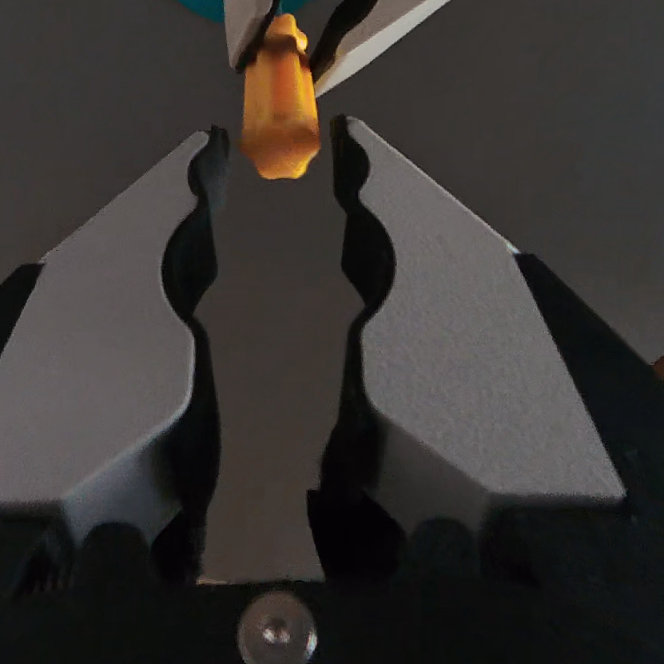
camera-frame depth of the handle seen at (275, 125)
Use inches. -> Maybe 5.2 in.
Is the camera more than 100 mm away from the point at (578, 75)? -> Yes.
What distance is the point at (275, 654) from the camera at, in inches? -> Its depth is about 2.3 in.
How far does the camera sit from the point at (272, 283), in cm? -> Approximately 37.2 cm.
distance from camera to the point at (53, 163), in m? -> Roughly 0.294 m.
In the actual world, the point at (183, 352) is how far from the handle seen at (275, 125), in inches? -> Estimated: 2.8 in.
